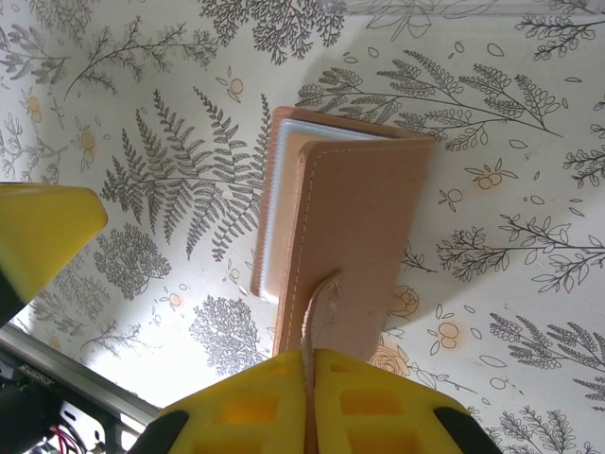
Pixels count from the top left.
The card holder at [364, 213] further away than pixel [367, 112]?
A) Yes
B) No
B
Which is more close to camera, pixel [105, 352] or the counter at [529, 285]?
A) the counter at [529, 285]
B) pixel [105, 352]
A
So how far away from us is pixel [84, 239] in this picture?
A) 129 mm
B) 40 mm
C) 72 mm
A
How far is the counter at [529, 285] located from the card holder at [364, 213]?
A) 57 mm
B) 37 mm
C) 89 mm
C
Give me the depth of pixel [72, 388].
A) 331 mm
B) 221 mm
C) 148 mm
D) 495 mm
A
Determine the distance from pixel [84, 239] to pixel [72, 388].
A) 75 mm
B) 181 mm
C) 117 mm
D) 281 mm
D
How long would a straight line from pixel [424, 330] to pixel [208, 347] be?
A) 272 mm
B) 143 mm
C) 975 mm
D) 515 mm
B
